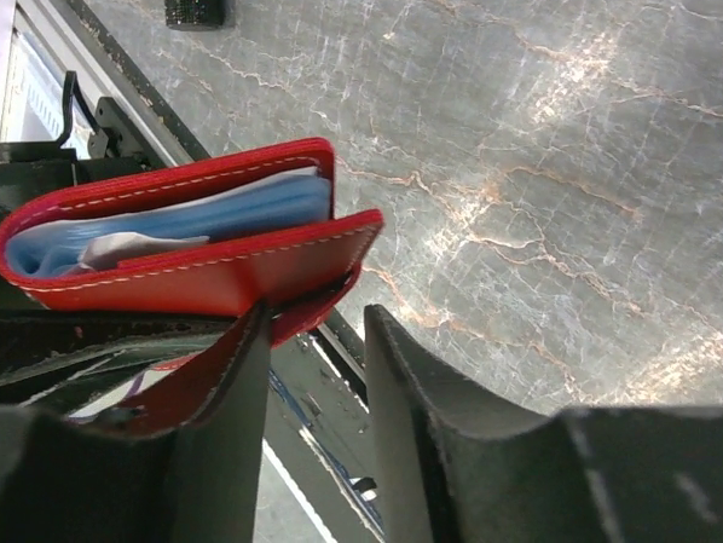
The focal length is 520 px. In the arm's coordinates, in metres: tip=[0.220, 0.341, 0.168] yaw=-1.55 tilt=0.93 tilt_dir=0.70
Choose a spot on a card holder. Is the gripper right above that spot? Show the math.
Card holder: pixel (291, 267)
Where the gripper would land: (318, 314)
Offset right in the image ≈ 0.010 m (measured in the arm's xy plane; from this camera angle, the point appears left of the landing spot)
Offset up in the image ≈ 0.020 m
Image right, in the arm's axes = (cos(yaw), sin(yaw)) = (cos(-1.55), sin(-1.55)) = (0.021, -1.000)
Image up, in the arm's axes = (-sin(yaw), cos(yaw)) = (1.000, 0.021)
Move = offset right × image right + offset up × image up = 0.010 × (0.021, -1.000) + 0.020 × (1.000, 0.021) = (0.020, -0.010) m
Target = tip + move = (0.220, 0.341) + (0.020, -0.010) = (0.240, 0.331) m
Distance to move = √(0.020² + (-0.010)²) = 0.022 m
Lined up (within 0.02 m)? 0.022 ≥ 0.02, so no
